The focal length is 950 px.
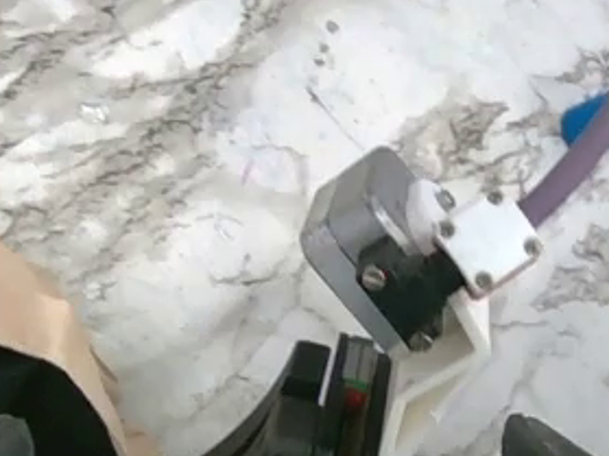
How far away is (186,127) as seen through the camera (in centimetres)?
38.5

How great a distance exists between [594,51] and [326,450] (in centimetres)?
35.2

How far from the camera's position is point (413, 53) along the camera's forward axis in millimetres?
452

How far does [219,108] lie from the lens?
1.294ft

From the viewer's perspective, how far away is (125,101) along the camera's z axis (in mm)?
374

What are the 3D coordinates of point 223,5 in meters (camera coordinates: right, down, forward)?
(-0.034, -0.092, 0.406)

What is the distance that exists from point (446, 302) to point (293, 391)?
6.4cm

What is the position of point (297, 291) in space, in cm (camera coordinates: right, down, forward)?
(-0.3, 2.7, 39.4)

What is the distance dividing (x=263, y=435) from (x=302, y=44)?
0.727ft

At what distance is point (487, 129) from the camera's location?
46.5 centimetres

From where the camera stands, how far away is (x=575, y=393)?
45.9 cm

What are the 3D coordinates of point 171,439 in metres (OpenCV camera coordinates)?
(-0.050, 0.080, 0.353)

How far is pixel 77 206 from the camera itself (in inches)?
14.00

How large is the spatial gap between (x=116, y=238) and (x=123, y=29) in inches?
3.32

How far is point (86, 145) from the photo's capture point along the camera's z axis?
1.188 ft

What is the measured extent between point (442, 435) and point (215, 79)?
18.2 cm

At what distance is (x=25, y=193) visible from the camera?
0.35m

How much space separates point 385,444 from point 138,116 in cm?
19.5
